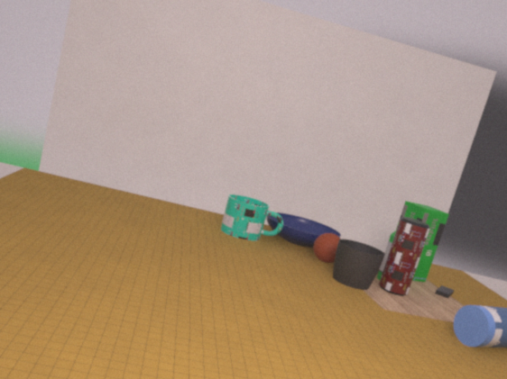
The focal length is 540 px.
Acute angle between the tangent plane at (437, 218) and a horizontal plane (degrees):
90
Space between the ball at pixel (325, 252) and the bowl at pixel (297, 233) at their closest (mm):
12
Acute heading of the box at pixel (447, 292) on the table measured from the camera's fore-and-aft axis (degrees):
28
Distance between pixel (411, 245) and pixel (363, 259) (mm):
95
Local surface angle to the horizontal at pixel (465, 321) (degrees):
90
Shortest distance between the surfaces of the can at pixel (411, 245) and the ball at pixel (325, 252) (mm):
88
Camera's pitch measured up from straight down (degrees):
82
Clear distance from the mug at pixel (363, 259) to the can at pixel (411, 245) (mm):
15
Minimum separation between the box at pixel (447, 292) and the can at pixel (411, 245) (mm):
90
